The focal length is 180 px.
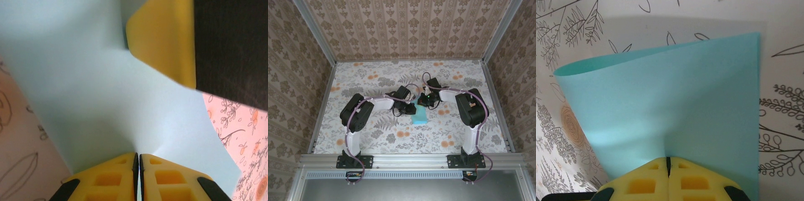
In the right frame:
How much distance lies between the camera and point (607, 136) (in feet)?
0.360

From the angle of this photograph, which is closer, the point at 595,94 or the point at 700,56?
the point at 700,56

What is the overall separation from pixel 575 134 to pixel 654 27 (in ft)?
0.432

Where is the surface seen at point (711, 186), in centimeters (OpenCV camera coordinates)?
(1.5, 3.2, 6.6)

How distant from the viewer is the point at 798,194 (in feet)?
0.203

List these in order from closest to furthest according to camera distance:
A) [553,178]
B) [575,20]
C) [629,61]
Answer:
[629,61], [575,20], [553,178]

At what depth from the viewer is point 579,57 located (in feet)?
0.392

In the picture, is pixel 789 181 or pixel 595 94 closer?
pixel 789 181

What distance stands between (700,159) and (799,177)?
0.121ft

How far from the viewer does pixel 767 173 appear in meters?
0.066

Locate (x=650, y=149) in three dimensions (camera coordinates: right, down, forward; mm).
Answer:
(-11, 27, 96)

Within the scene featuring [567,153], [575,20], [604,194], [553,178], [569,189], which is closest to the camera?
[604,194]

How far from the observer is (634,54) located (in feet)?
0.281

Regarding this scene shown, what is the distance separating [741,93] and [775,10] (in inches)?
1.05

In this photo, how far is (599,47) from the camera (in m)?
0.103

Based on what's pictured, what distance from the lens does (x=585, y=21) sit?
0.104 meters

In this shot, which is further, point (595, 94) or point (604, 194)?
point (595, 94)

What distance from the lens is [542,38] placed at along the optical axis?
14.4 cm

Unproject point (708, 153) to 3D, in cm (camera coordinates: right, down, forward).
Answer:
(1.7, 2.3, 7.9)

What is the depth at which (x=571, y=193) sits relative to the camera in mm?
119

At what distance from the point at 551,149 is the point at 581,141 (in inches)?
3.85

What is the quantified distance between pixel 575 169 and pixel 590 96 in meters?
0.125

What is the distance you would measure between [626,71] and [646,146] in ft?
0.136
